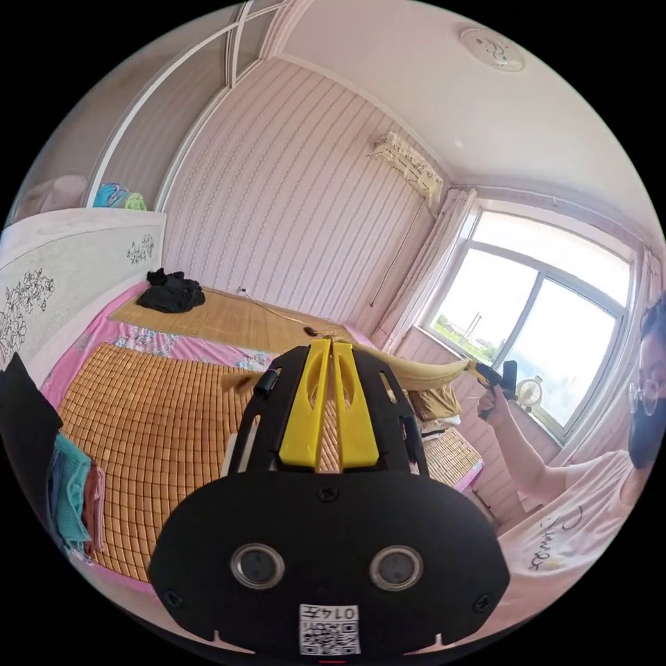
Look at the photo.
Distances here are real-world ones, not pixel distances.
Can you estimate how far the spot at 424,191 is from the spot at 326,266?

1.44 m

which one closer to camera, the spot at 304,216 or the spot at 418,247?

the spot at 304,216

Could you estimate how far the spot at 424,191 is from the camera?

1.67 m

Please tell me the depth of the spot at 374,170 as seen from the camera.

1.53 m

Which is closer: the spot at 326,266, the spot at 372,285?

the spot at 326,266

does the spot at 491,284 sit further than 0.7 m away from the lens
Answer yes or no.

yes

